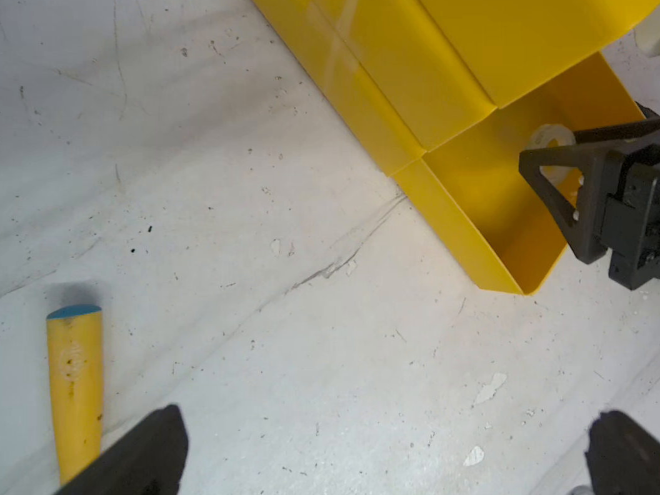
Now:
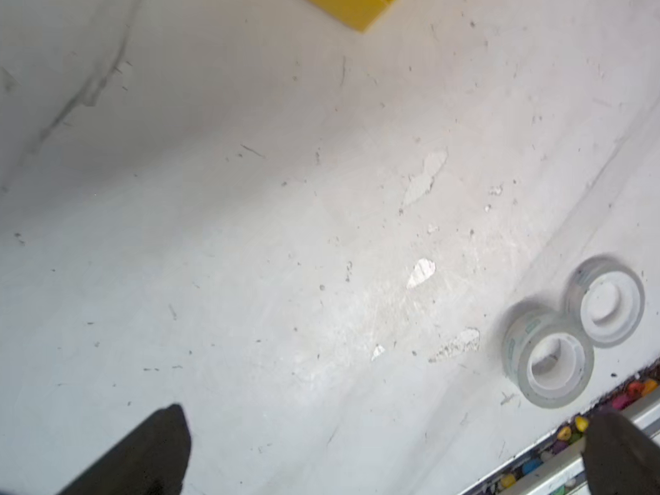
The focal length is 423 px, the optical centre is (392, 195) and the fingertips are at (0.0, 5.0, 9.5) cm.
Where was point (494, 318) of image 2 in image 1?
out of view
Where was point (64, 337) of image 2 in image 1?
[245, 422]
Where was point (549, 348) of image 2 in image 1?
out of view
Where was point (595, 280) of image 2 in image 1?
out of view
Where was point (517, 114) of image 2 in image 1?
[551, 365]
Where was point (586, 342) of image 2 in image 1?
out of view
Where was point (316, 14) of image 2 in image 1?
[458, 270]
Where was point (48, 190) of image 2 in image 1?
[282, 319]
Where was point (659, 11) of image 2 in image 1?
[635, 329]
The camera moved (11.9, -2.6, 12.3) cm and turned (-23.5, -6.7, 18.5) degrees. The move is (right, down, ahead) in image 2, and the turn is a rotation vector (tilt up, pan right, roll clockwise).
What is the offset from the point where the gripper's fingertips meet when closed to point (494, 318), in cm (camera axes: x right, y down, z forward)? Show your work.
In image 1: out of view, so can't triangulate
Depth by eye: about 23.7 cm
Right of the camera: about 5.7 cm
Down from the camera: about 6.5 cm
From the fingertips = (right, down, depth) - fingertips = (5.7, 6.5, 23.7) - (0.0, 5.0, 9.5) = (5.7, 1.5, 14.2) cm
Between the fingers? no
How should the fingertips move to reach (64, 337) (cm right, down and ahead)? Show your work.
In image 1: (245, 422)
Lens distortion: small
Corrected for the turn = (245, 422) rotated by (23.5, 6.7, -18.5) degrees = (355, 251)
Shift in x = 355 - 64 = 291 px
Pixels from centre = 355 - 392 = -37 px
Depth = (focal length * move right - pixels from centre * move ahead) / shift = (423 * 11.9 - (-37) * 12.3) / 291 = (5033.7 - (-455.1)) / 291 = 5488.8 / 291 = 18.9 cm
Right of the camera: about -14.7 cm
Down from the camera: about 5.9 cm
From the fingertips = (right, down, depth) - fingertips = (-14.7, 5.9, 18.9) - (0.0, 5.0, 9.5) = (-14.7, 0.9, 9.4) cm
Between the fingers? no
